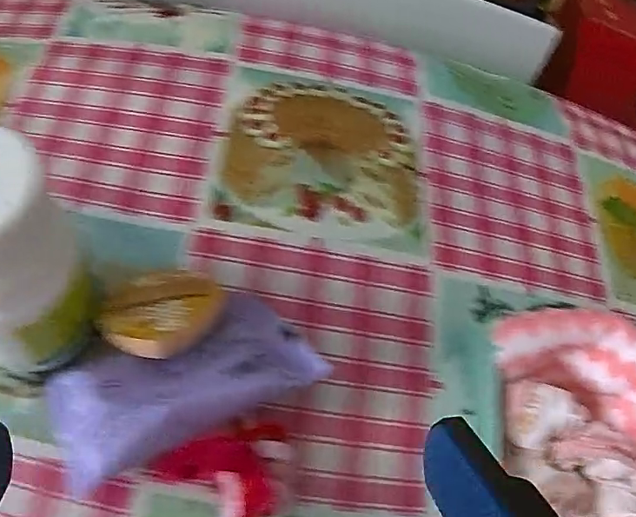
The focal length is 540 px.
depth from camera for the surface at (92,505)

Looks like 0.184 m.

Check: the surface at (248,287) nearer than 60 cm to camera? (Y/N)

Y

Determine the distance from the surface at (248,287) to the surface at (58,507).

Around 0.132 m.

